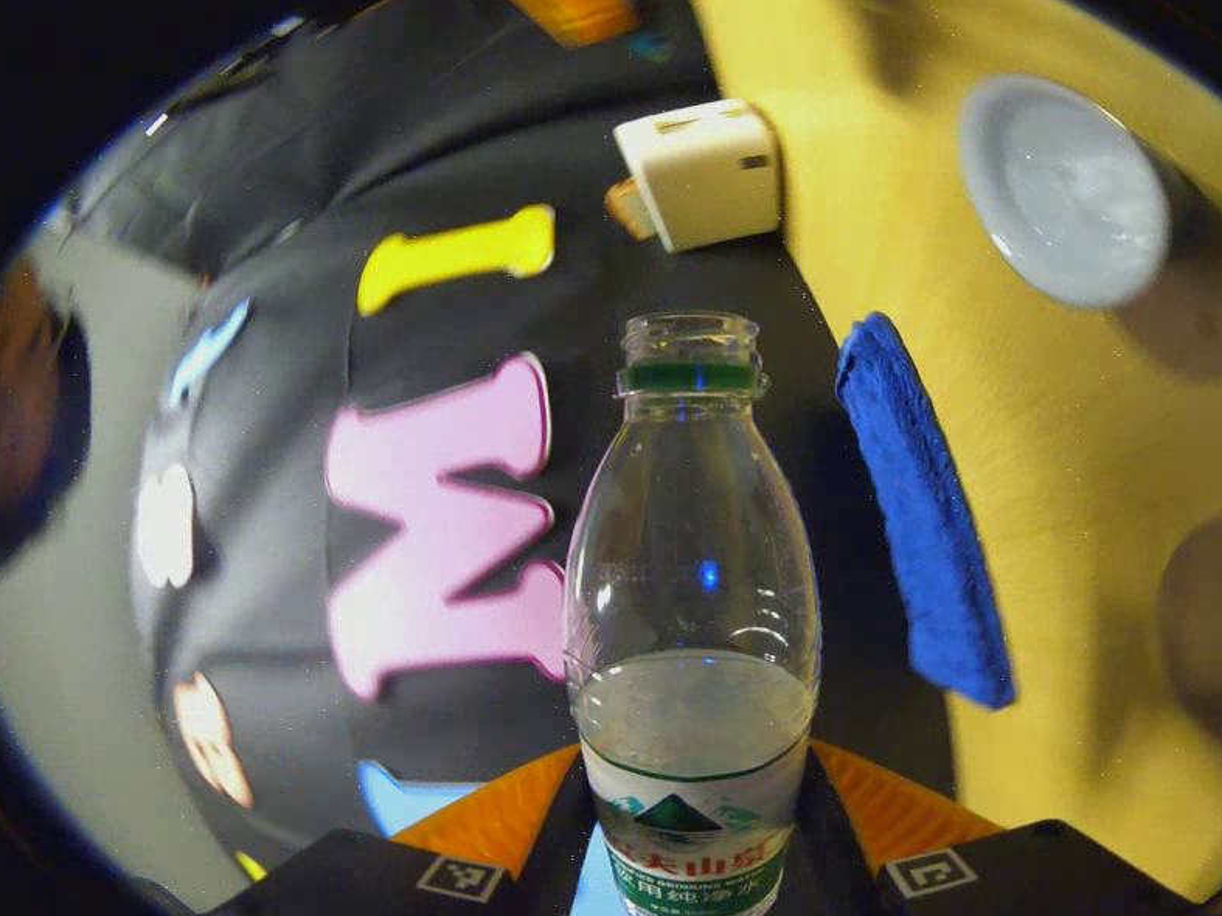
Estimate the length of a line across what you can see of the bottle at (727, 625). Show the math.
Physical size ≈ 5.6 cm
Opposite edges: (565, 625), (819, 625)
Size in pixels = 819 - 565 = 254 px
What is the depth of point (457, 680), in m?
0.390
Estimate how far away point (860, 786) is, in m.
0.104
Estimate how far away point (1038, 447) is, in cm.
18.4
